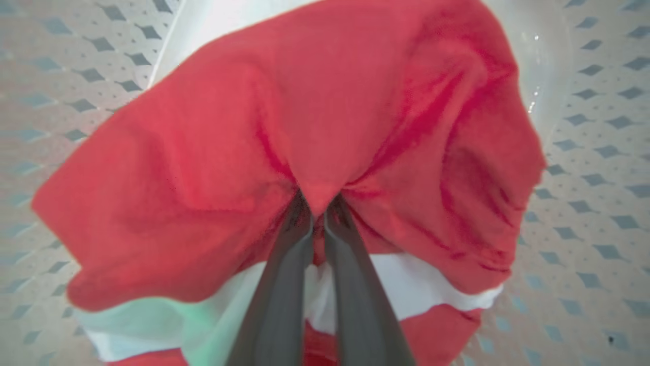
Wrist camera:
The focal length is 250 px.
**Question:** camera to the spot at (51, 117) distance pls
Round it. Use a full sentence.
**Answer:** The range from the camera to the spot at (51, 117) is 9 centimeters.

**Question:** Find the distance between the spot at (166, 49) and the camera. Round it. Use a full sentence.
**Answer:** The spot at (166, 49) appears at a camera distance of 12 centimeters.

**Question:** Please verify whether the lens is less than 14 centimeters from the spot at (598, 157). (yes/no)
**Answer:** Yes.

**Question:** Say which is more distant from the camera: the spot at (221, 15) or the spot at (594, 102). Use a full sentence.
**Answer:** Depth comparison of the spot at (221, 15) and the spot at (594, 102): the farther is the spot at (221, 15).

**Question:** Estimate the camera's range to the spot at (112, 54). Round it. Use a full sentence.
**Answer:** Measured from the camera, the spot at (112, 54) is 10 centimeters away.

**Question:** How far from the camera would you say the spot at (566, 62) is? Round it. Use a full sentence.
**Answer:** The camera's distance to the spot at (566, 62) comes out to 10 centimeters.

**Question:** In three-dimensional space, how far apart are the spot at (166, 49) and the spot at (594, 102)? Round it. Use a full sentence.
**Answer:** distance from the spot at (166, 49) to the spot at (594, 102) is roughly 19 centimeters

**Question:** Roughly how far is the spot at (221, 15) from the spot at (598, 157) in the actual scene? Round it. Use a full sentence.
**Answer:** Measured point to point, the spot at (221, 15) and the spot at (598, 157) are 18 centimeters apart.

